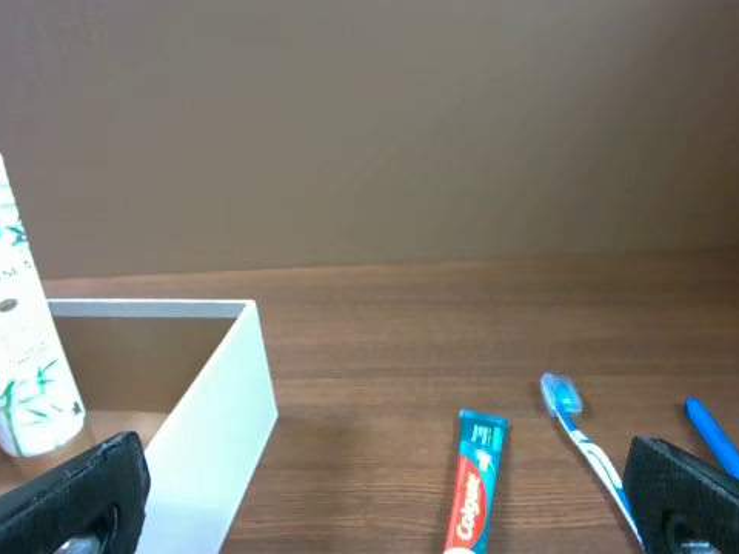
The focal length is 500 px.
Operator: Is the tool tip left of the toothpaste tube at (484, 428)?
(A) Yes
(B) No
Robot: A
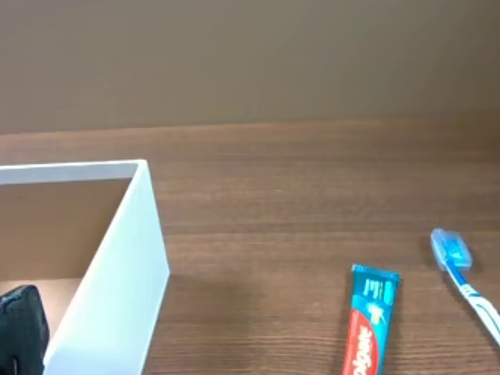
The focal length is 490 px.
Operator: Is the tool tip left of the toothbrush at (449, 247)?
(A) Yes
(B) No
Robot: A
